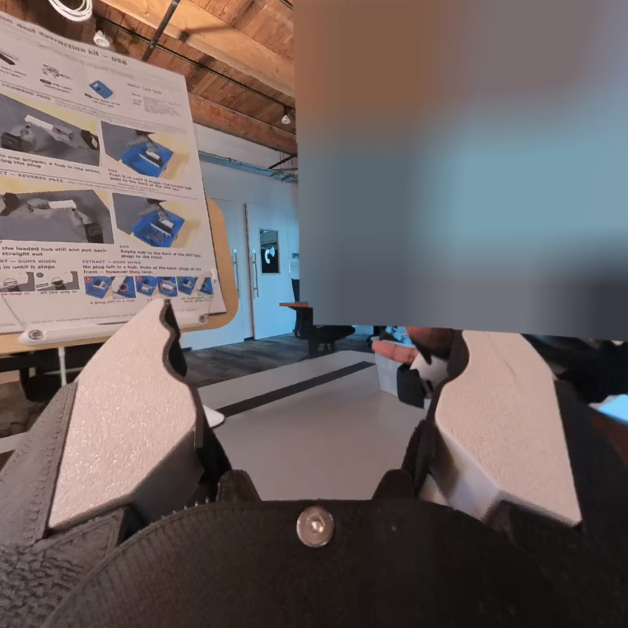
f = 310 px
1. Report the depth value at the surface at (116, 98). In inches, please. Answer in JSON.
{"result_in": 19.1}
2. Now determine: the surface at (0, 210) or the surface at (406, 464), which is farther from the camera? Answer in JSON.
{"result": "surface at (0, 210)"}
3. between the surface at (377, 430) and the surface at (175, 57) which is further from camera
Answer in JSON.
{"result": "surface at (175, 57)"}
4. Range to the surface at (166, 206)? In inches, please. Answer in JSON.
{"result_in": 19.5}
